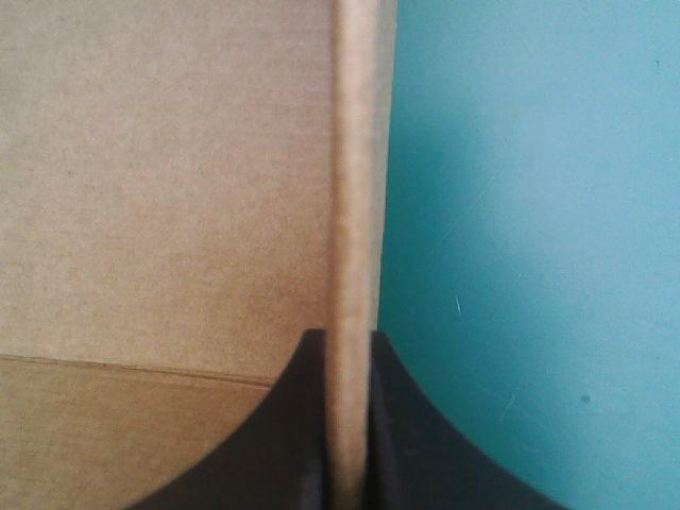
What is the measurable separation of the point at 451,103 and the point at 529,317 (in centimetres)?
12.4

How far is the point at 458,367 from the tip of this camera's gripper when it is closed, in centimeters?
17.8

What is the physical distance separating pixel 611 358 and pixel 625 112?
0.124m

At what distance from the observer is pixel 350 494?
0.088 m

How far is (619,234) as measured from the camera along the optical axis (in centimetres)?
26.5

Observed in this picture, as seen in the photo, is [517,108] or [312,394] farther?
[517,108]

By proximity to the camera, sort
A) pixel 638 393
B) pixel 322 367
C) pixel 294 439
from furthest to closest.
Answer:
pixel 638 393 → pixel 322 367 → pixel 294 439

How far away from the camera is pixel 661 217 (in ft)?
0.855

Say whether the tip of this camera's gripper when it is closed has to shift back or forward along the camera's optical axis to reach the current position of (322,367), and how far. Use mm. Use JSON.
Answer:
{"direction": "back", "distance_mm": 23}

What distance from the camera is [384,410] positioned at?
0.277 ft

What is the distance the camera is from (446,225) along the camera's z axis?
0.291m

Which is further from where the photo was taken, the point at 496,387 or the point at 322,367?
the point at 496,387

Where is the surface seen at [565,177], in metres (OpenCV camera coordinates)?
(0.118, -0.027, 0.275)

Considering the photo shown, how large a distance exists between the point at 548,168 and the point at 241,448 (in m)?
0.247

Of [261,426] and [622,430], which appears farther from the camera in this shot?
[622,430]

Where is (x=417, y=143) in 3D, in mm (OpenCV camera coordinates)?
(44, -49, 299)

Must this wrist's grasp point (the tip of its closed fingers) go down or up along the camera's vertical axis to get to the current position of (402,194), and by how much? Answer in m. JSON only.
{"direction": "up", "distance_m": 0.052}

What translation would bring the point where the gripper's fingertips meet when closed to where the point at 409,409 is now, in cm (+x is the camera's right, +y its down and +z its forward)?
(1.0, -0.3, -3.7)

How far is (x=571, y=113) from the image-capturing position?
276 millimetres

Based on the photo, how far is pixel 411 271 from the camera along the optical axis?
295 millimetres

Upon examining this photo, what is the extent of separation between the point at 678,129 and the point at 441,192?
118mm

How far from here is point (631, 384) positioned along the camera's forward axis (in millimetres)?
259

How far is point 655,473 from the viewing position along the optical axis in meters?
0.254

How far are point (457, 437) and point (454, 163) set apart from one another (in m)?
0.229

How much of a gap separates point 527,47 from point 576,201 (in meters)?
0.087

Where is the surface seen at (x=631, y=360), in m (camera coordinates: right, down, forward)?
(0.144, 0.064, 0.260)

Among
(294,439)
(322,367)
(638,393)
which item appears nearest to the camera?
(294,439)
